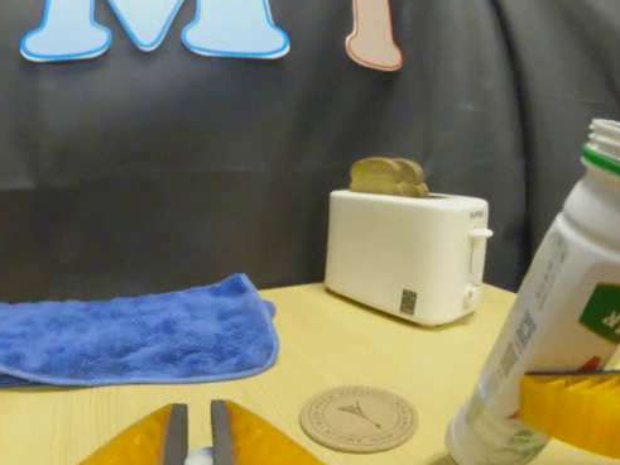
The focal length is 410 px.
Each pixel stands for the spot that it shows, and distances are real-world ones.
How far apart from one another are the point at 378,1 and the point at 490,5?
1.252 ft

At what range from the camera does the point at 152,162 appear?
0.519 m

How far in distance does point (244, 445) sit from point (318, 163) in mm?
576

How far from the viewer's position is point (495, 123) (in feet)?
2.722

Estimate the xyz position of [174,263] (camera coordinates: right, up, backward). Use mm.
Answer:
(-190, -51, -555)

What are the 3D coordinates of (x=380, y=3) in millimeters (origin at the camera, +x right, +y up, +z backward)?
(180, 518, -706)

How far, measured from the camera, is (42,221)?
1.489 ft

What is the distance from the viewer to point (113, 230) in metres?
0.505

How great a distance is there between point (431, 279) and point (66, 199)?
1.587 ft

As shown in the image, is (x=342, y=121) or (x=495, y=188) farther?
(x=495, y=188)

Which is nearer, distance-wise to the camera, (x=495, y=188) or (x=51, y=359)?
(x=51, y=359)

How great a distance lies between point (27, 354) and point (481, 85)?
977 millimetres

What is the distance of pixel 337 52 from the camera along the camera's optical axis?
653 mm

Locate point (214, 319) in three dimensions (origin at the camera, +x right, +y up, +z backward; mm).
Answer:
(-102, -108, -428)

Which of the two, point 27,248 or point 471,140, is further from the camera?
point 471,140

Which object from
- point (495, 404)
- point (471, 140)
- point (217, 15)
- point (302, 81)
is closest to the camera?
point (495, 404)

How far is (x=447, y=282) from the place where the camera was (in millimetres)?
487

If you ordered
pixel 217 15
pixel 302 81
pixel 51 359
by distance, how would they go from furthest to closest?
pixel 302 81, pixel 217 15, pixel 51 359

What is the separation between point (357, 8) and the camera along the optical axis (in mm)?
677

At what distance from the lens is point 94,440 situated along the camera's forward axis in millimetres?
232

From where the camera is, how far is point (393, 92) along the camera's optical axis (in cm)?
71.7

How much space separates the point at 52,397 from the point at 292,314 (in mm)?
336

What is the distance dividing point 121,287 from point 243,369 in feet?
0.848
